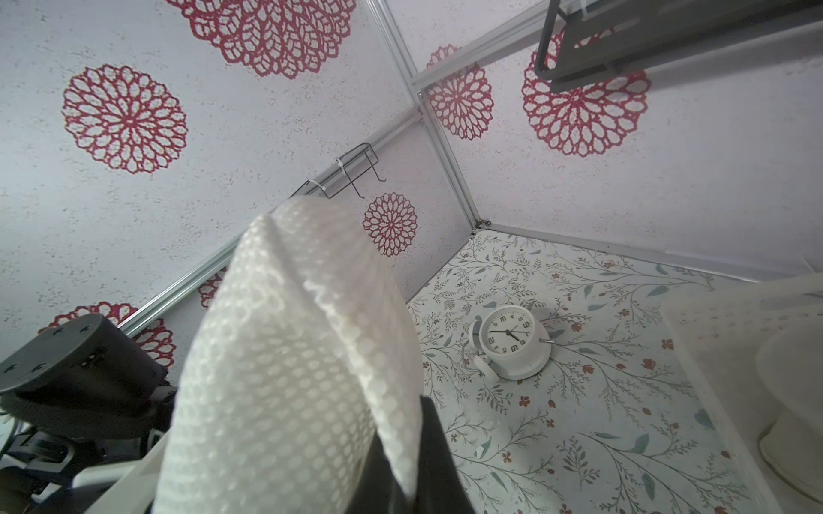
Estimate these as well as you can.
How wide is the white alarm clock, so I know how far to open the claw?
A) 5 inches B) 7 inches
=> A
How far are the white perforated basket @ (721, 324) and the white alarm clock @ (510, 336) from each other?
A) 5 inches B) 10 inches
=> B
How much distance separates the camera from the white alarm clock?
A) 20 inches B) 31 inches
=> A
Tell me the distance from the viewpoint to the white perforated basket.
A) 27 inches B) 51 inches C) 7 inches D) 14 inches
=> D
